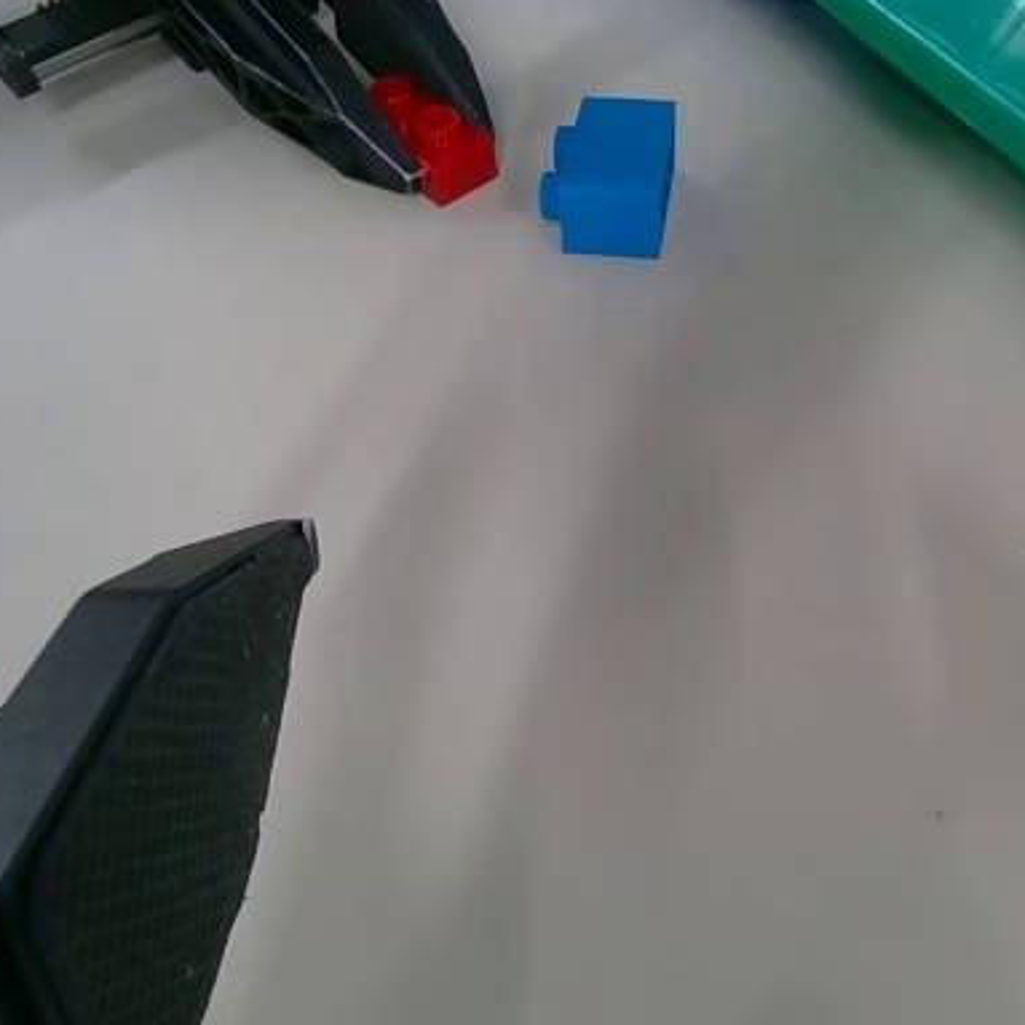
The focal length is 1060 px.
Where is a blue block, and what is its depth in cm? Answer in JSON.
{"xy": [606, 188], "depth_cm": 20.1}
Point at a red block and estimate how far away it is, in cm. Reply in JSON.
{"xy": [458, 153], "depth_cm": 22.1}
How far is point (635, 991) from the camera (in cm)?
12.5
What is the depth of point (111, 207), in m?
0.237
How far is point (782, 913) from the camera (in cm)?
13.0
